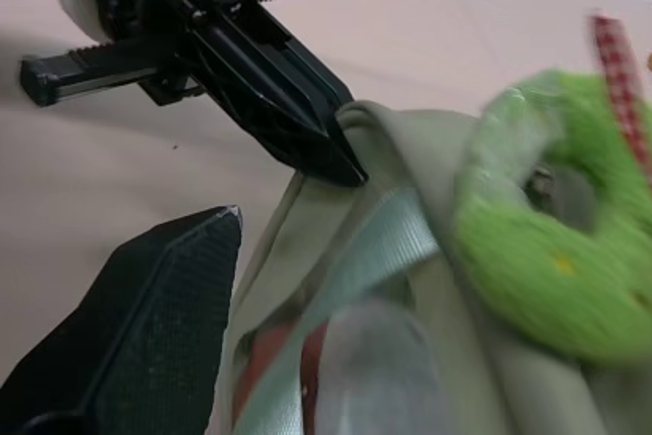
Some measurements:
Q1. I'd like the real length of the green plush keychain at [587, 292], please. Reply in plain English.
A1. Looks like 6 centimeters.

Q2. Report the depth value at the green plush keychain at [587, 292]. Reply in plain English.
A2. Depth: 12 centimeters.

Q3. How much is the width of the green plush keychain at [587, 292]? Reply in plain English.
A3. Close to 4 centimeters.

